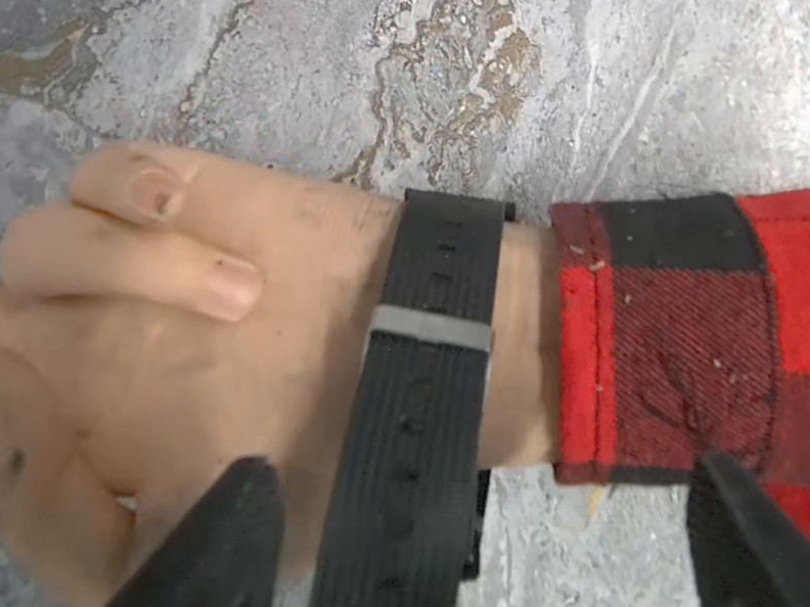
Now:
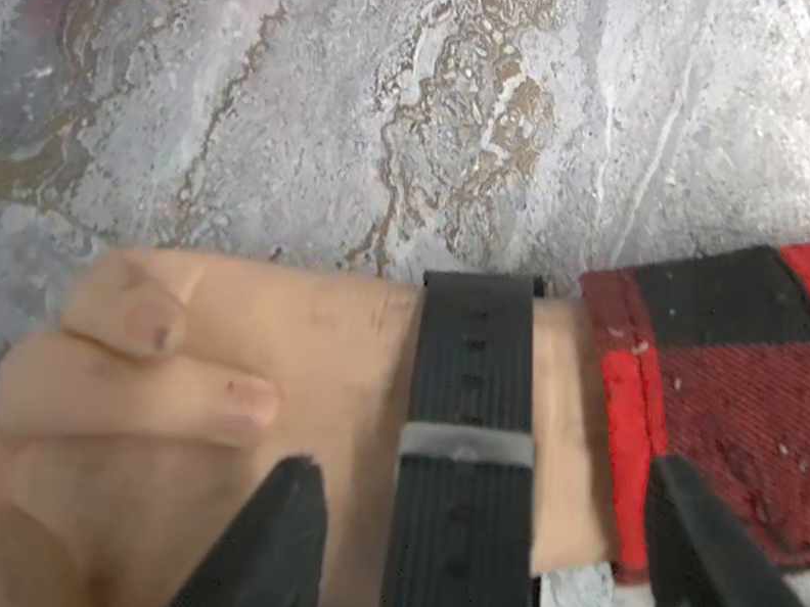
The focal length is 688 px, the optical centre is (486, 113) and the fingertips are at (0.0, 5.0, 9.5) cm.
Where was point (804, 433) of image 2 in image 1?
[737, 351]
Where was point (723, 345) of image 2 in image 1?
[672, 269]
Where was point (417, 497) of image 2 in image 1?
[382, 370]
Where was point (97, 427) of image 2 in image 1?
[94, 288]
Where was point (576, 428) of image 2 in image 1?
[532, 333]
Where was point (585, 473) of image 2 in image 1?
[537, 374]
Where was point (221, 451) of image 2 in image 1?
[205, 323]
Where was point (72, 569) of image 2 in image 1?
[61, 421]
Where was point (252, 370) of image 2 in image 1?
[239, 254]
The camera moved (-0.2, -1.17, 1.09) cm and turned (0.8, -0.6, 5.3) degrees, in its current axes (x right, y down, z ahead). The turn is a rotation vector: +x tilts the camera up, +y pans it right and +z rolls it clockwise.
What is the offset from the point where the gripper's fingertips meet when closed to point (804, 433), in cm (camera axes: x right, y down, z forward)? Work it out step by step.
Match in image 1: (737, 351)
Lens distortion: small
Without the rotation = (737, 351) rotated by (-0.8, 0.6, -5.3) degrees = (768, 338)
Shift in y = 338 - 433 = -95 px
Pixels from centre = 338 - 113 = 225 px
Depth = (focal length * move down - pixels from centre * move ahead) / shift = (688 * (-1.17) - 225 * 1.09) / (-95) = (-804.96 - 245.25) / (-95) = -1050.21 / (-95) = 11.1 cm
Right of the camera ≈ 5.1 cm
Down from the camera ≈ 4.9 cm
From the fingertips = (right, down, depth) - fingertips = (5.1, 4.9, 11.1) - (0.0, 5.0, 9.5) = (5.1, -0.1, 1.6) cm
Between the fingers? no
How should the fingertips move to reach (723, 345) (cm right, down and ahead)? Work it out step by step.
Match in image 1: (672, 269)
Lens distortion: small
Without the rotation = (672, 269) rotated by (-0.8, 0.6, -5.3) degrees = (694, 261)
Shift in y = 261 - 345 = -84 px
Pixels from centre = 261 - 113 = 148 px
Depth = (focal length * move down - pixels from centre * move ahead) / shift = (688 * (-1.17) - 148 * 1.09) / (-84) = (-804.96 - 161.32) / (-84) = -966.28 / (-84) = 11.5 cm
Right of the camera ≈ 4.0 cm
Down from the camera ≈ 3.7 cm
From the fingertips = (right, down, depth) - fingertips = (4.0, 3.7, 11.5) - (0.0, 5.0, 9.5) = (4.0, -1.3, 2.0) cm
Between the fingers? no
